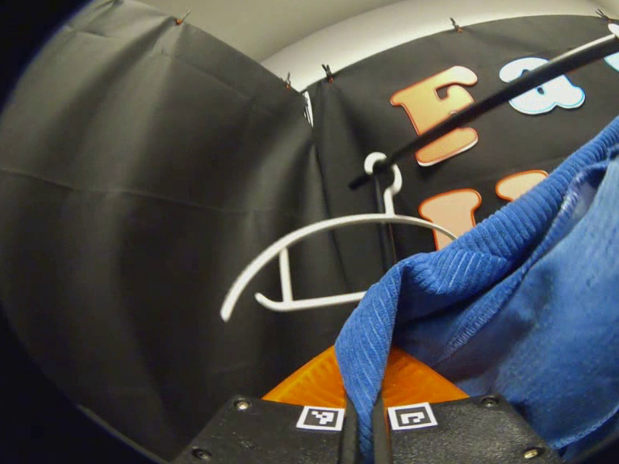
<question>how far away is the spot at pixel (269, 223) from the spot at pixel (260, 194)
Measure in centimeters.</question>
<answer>It comes to 8.8 cm.</answer>
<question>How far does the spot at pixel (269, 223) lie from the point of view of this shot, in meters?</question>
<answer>About 0.641 m.</answer>
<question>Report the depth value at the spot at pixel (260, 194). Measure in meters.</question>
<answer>Close to 0.649 m.</answer>
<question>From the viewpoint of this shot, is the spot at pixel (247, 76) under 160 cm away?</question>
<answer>yep</answer>
